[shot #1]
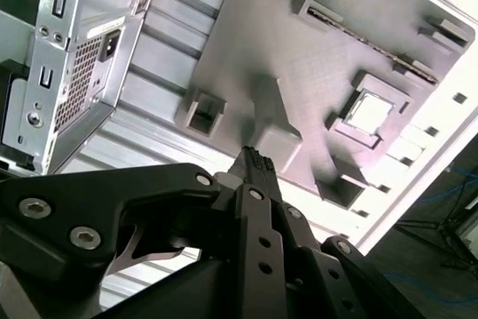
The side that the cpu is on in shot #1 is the right.
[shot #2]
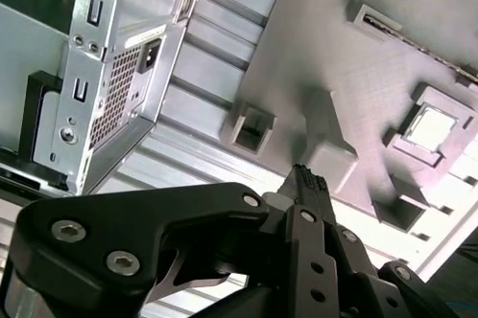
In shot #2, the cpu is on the right.
